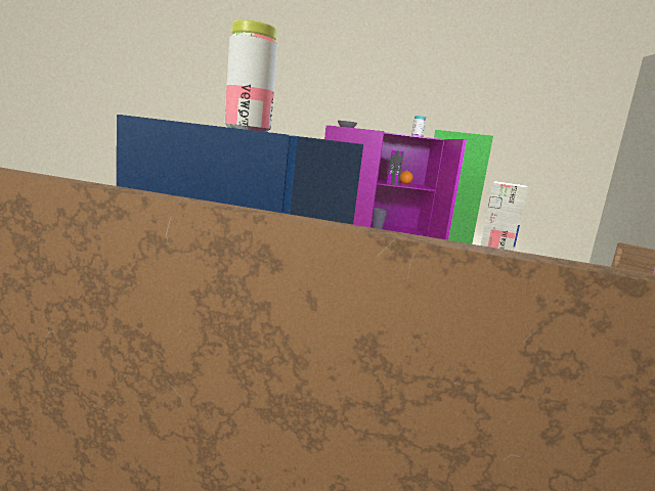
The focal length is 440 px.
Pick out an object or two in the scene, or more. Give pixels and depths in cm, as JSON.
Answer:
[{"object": "jar", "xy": [251, 76], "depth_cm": 57.8}]

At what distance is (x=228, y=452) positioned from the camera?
27.9 centimetres

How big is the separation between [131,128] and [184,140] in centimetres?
5.8

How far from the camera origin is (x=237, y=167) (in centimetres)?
52.0

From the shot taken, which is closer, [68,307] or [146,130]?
[68,307]

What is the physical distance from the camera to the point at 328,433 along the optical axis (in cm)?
25.6

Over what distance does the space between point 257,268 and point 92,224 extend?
11.2cm

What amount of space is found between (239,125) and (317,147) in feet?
0.409

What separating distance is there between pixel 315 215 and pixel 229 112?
0.186m

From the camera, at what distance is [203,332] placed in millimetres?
266

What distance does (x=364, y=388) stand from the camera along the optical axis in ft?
0.802

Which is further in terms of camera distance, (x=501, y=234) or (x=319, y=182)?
(x=501, y=234)

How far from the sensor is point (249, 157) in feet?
1.703

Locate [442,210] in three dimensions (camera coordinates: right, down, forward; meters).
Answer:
(0.549, -0.168, 2.090)

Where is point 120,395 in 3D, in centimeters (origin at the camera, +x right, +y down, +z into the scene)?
(-13.9, 10.1, 29.4)

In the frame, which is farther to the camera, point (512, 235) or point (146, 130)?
point (512, 235)

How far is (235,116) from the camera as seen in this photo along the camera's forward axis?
0.591m

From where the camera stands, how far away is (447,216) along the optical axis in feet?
6.570
